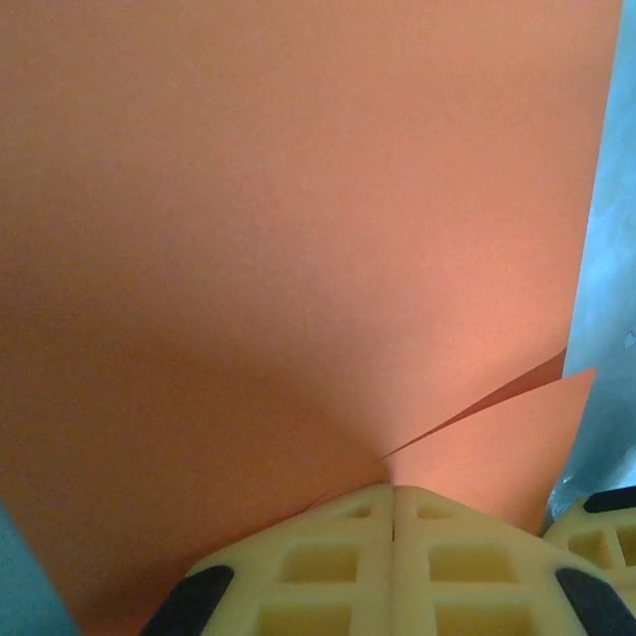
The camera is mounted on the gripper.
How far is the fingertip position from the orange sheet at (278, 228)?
57 mm

